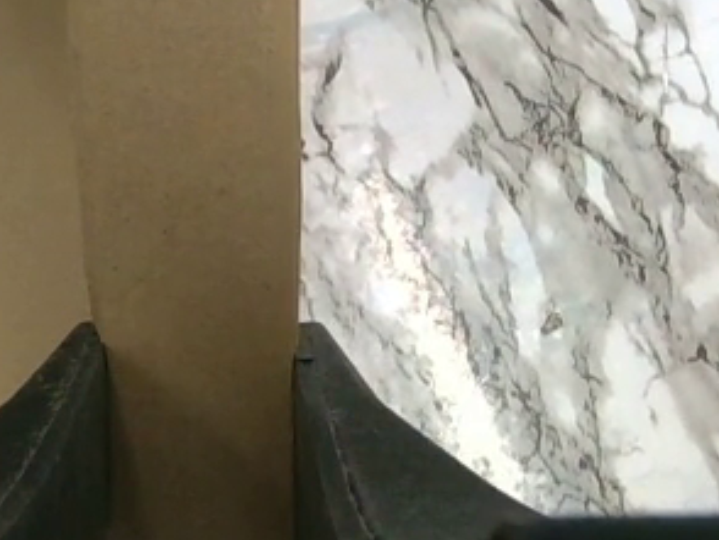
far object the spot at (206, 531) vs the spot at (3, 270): the spot at (3, 270)
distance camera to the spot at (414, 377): 10.6 inches
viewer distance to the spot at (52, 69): 9.2 inches
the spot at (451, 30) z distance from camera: 9.9 inches
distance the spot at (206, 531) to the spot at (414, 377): 5.5 inches
